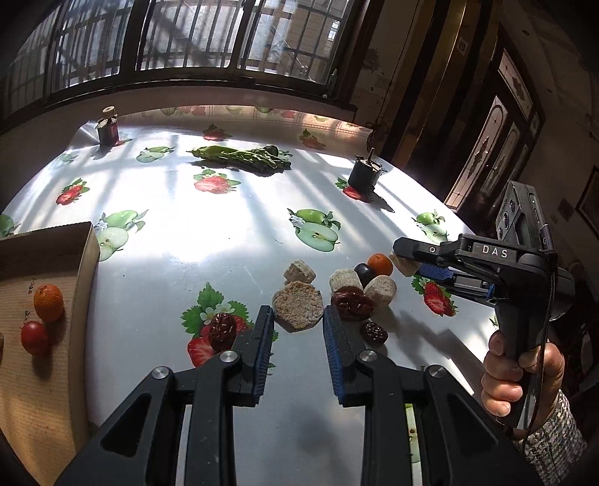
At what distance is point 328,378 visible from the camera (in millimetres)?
163

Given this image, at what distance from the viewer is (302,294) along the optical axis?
0.424 feet

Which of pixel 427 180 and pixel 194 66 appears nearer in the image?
pixel 194 66

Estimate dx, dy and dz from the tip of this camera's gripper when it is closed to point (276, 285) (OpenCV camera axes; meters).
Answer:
(-0.021, -0.003, 0.089)

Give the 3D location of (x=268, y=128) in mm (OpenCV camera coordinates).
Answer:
(-80, -329, 548)

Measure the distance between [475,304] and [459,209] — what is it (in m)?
2.96

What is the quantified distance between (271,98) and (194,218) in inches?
42.58

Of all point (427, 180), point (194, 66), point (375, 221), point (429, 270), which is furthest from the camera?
point (427, 180)

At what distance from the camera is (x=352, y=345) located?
0.283ft

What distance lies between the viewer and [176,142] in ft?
1.40

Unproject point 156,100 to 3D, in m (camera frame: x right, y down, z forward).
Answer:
(-0.709, -0.758, 0.795)

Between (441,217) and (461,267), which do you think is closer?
(461,267)

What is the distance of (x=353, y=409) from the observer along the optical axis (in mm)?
146

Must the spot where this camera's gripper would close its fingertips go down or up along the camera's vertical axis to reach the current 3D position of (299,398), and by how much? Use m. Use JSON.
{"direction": "down", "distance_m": 0.074}

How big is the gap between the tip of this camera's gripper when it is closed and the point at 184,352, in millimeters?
98

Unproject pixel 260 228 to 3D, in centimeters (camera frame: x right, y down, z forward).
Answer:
(-4.7, -2.8, 27.5)

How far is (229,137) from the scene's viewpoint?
50.0cm

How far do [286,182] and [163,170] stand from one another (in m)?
0.22

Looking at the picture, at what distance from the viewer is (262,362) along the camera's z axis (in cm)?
8.3

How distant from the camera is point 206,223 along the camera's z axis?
257 millimetres

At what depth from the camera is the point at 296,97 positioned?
1.05 meters

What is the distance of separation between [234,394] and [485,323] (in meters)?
0.36

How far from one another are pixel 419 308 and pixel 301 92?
1252mm

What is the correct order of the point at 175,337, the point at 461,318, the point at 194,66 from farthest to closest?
the point at 194,66
the point at 461,318
the point at 175,337

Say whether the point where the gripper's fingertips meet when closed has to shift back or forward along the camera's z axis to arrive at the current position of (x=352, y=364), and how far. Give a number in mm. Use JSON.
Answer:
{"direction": "back", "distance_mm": 55}

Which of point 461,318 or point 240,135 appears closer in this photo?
point 461,318

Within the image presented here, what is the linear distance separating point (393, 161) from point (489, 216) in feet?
9.36
